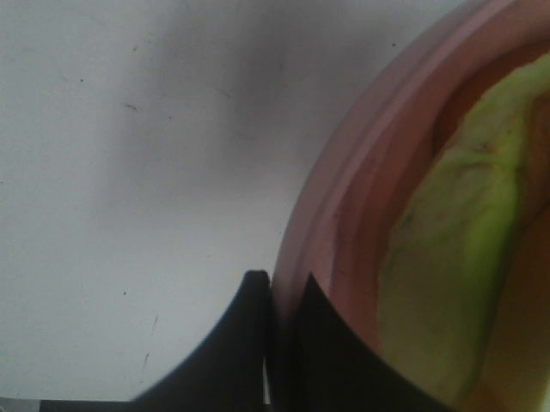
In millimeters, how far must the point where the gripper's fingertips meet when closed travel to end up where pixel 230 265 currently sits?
126

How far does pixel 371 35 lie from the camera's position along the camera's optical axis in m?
0.23

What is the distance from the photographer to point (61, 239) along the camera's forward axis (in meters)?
0.21

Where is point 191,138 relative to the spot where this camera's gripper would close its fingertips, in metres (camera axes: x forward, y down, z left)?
(0.093, -0.057, 0.042)

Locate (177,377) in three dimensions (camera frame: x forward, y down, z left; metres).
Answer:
(0.068, 0.030, 0.015)

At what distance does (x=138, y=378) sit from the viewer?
245 millimetres

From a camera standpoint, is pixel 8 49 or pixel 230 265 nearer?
pixel 8 49

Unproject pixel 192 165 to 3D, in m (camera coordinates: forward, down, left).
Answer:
(0.218, -0.012, 0.042)

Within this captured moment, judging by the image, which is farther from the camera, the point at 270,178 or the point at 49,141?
the point at 270,178

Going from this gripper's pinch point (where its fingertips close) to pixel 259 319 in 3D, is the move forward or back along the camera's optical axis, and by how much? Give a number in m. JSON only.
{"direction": "back", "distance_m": 0.031}

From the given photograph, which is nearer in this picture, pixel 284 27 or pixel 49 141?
pixel 49 141

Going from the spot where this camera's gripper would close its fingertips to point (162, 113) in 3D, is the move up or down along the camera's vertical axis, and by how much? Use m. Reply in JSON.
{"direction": "up", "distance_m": 0.067}

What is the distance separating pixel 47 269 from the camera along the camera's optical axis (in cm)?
20.9

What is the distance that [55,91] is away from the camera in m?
0.19

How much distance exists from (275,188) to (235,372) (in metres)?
0.17

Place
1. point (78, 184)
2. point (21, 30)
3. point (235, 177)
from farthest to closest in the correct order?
point (235, 177) > point (78, 184) > point (21, 30)

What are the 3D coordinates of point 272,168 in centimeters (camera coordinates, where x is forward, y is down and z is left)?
(23.4, -1.1, 0.1)

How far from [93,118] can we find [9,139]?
0.115ft

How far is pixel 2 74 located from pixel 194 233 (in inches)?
4.40

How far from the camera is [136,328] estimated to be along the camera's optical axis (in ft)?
0.77

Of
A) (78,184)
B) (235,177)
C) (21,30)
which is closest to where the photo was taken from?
(21,30)

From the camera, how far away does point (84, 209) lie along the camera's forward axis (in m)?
0.21

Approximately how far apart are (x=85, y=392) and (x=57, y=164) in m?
0.13

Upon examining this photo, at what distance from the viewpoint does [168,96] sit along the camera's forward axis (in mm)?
203

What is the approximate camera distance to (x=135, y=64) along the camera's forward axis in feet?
0.64

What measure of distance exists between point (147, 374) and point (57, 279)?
3.08 inches

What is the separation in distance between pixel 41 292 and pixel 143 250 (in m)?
0.05
